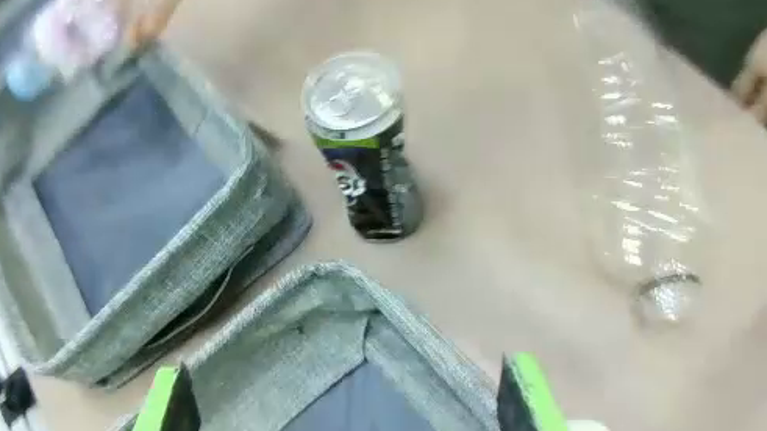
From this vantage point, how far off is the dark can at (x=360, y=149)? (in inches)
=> ~12.0 inches
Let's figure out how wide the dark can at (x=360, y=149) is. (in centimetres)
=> ~4.7 centimetres
